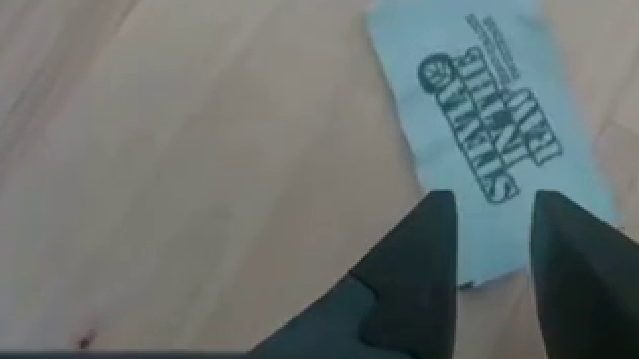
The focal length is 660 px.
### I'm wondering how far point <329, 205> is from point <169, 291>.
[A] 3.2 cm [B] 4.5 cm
A

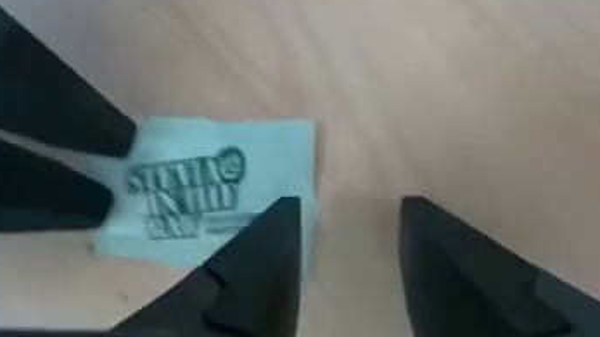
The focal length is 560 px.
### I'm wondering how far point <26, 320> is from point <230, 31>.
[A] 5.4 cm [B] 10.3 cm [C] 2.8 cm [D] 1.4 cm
B

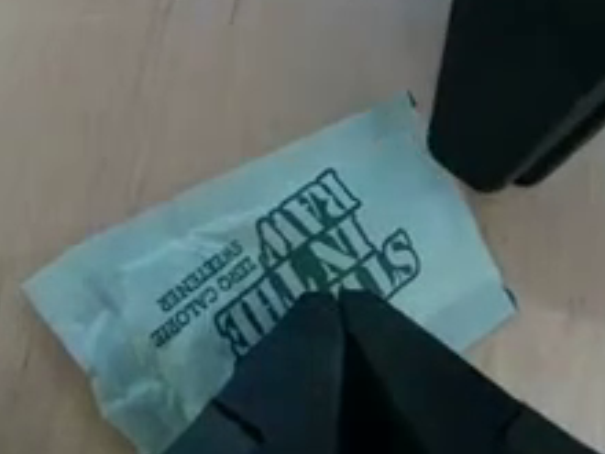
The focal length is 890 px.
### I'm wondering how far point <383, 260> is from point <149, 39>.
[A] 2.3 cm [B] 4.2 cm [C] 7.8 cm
B

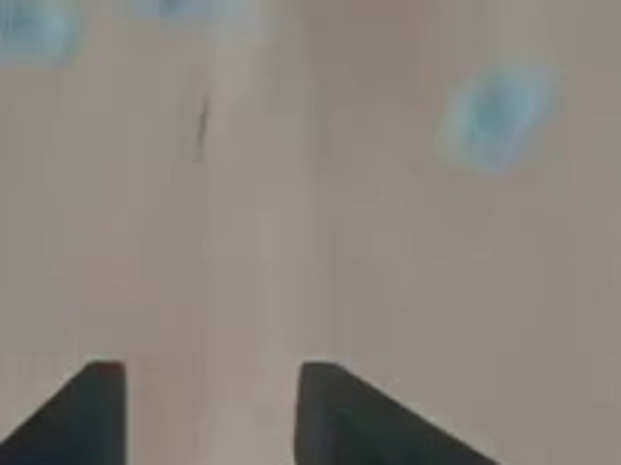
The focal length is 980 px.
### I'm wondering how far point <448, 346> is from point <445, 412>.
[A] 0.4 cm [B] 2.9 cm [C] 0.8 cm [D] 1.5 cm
B

